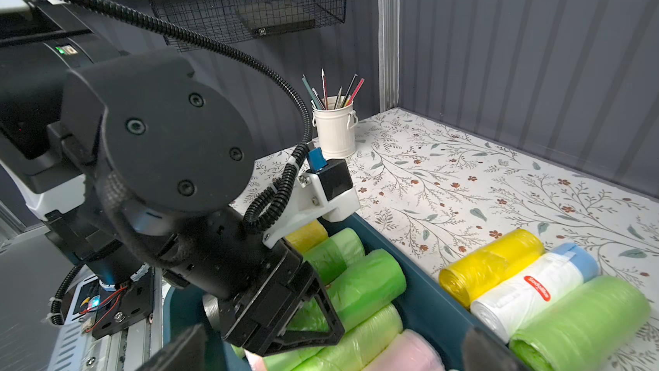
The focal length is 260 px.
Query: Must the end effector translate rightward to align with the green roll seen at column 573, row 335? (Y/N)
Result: Y
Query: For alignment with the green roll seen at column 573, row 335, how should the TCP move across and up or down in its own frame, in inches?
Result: 8.3 in to the right, then 4.8 in down
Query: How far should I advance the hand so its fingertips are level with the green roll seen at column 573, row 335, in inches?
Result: 3.7 in
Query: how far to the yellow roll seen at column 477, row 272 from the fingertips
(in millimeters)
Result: 266 mm
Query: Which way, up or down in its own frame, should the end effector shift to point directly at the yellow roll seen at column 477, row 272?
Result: down
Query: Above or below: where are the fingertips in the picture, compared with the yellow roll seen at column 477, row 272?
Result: below
